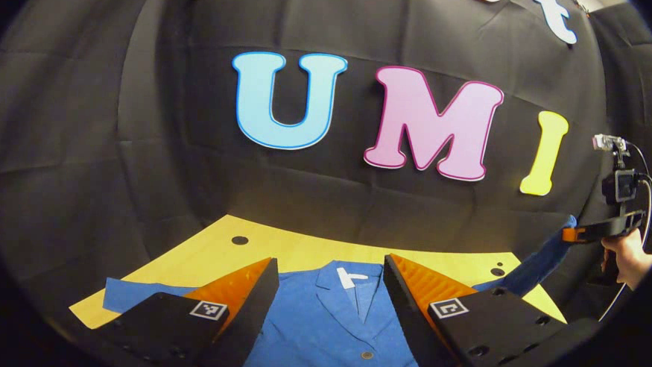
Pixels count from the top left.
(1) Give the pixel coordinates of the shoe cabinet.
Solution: I can't find the shoe cabinet in this picture.
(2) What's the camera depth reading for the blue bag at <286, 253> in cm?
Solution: I can't see the blue bag here.
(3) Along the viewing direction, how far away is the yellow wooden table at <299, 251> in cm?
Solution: 65.4 cm
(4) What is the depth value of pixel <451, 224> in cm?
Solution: 67.8 cm
